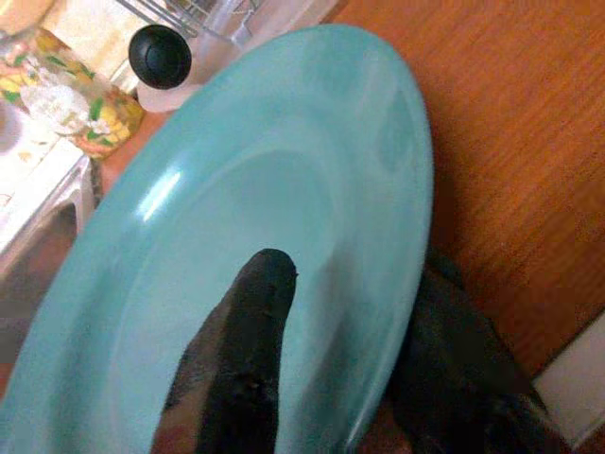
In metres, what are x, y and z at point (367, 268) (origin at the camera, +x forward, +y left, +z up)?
(0.103, -0.018, -0.012)

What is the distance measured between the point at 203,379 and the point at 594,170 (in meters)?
0.110

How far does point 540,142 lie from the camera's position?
114 mm

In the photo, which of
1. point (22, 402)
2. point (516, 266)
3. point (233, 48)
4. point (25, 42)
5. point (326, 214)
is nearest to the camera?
point (516, 266)

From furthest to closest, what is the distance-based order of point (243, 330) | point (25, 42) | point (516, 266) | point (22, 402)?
point (25, 42) > point (22, 402) > point (516, 266) > point (243, 330)

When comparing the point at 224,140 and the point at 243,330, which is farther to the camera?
the point at 224,140

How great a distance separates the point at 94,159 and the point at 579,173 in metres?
0.457

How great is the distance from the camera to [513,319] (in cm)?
9.5

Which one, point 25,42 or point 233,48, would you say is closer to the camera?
point 233,48

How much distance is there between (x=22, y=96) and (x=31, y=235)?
0.175 metres

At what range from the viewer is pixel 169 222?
22.2 centimetres

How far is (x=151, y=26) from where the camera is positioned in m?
0.284

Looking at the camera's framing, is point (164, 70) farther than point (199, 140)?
Yes

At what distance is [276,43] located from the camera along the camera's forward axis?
175mm

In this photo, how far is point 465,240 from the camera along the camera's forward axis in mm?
112

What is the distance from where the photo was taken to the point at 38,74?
1.156ft

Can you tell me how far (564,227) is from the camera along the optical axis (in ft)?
0.323

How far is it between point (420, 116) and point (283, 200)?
0.254 ft

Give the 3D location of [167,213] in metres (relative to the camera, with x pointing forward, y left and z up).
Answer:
(0.226, 0.080, 0.006)

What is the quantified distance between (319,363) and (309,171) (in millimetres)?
76

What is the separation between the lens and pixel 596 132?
106 millimetres

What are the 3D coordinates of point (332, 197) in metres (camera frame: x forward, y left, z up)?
(0.135, -0.011, 0.009)

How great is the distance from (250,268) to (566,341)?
0.074m
